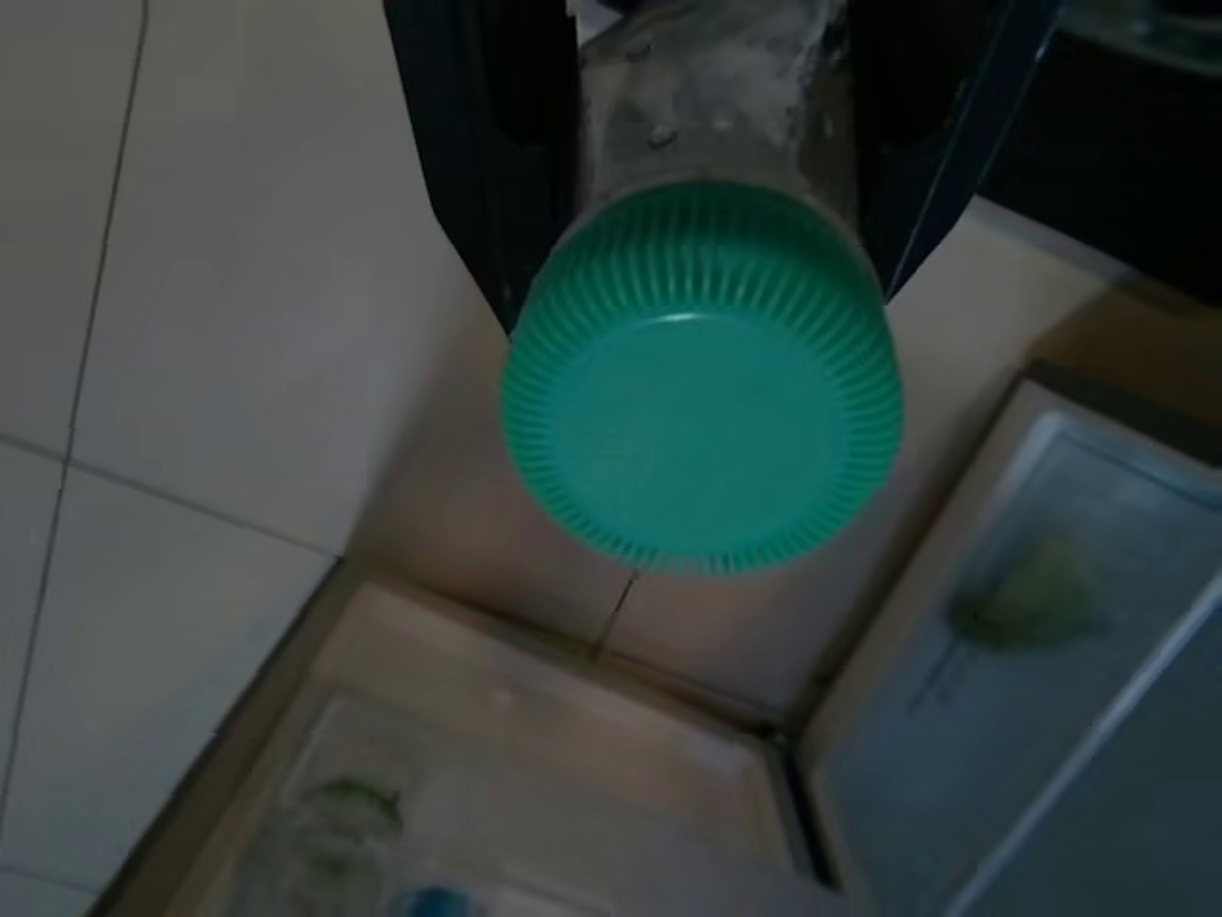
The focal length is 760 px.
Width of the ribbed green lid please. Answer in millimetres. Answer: Approximately 34 millimetres.
